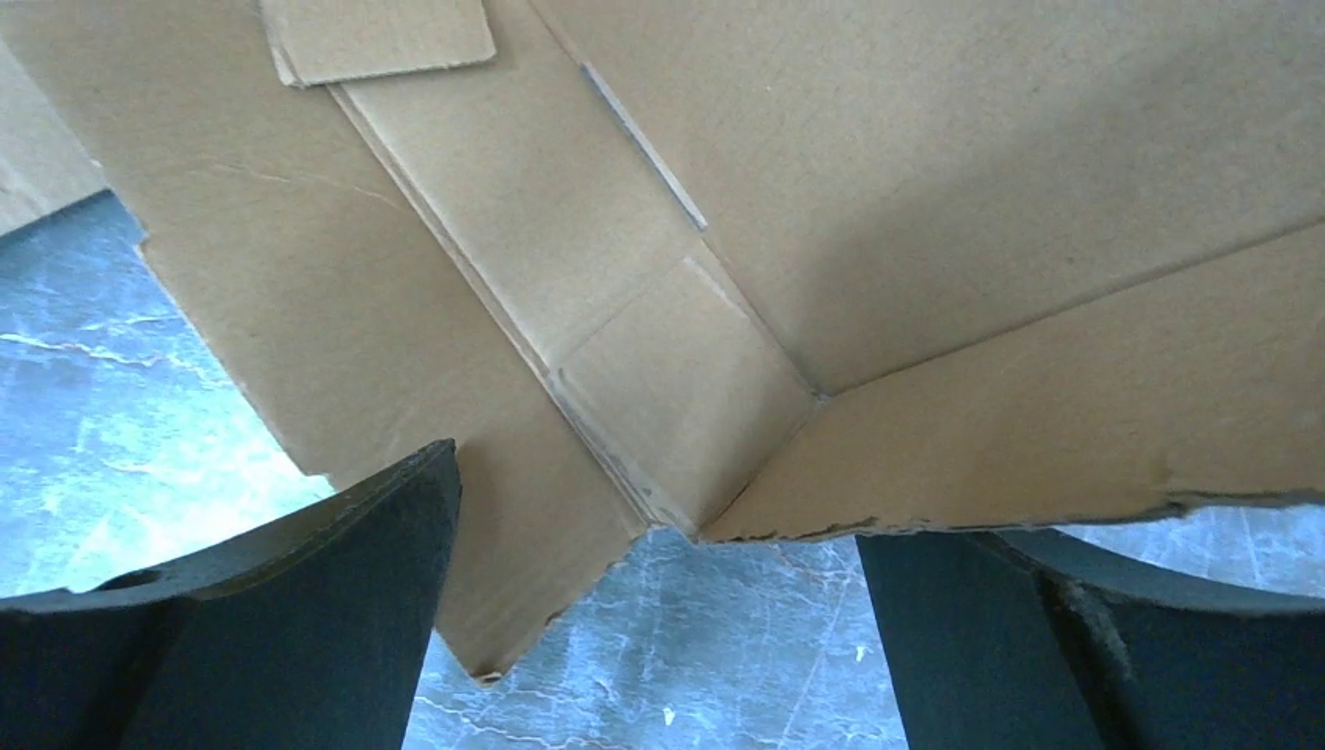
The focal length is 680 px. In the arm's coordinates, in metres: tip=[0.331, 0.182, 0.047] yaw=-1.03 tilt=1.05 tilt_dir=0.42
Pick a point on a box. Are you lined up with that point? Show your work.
Box: pixel (802, 272)
Spot straight below the gripper: (634, 457)
Error right in the image ≈ 0.040 m
Error up in the image ≈ 0.046 m
Image right, in the arm's axes = (cos(yaw), sin(yaw)) = (cos(-1.03), sin(-1.03)) = (0.515, -0.857)
Image up, in the arm's axes = (-sin(yaw), cos(yaw)) = (0.857, 0.515)
Move = error right × image right + error up × image up = 0.040 × (0.515, -0.857) + 0.046 × (0.857, 0.515) = (0.060, -0.011) m
New position = tip + move = (0.331, 0.182) + (0.060, -0.011) = (0.391, 0.171) m
Distance to move = √(0.060² + (-0.011)²) = 0.061 m
Lined up (within 0.02 m)? 0.061 ≥ 0.02, so no
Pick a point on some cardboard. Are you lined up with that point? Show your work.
Cardboard: pixel (52, 178)
Spot straight below the gripper: (634, 457)
Error right in the image ≈ -0.142 m
Error up in the image ≈ 0.067 m
Image right, in the arm's axes = (cos(yaw), sin(yaw)) = (cos(-1.03), sin(-1.03)) = (0.515, -0.857)
Image up, in the arm's axes = (-sin(yaw), cos(yaw)) = (0.857, 0.515)
Move = error right × image right + error up × image up = -0.142 × (0.515, -0.857) + 0.067 × (0.857, 0.515) = (-0.016, 0.156) m
New position = tip + move = (0.331, 0.182) + (-0.016, 0.156) = (0.315, 0.338) m
Distance to move = √((-0.016)² + 0.156²) = 0.157 m
Lined up (within 0.02 m)? 0.157 ≥ 0.02, so no
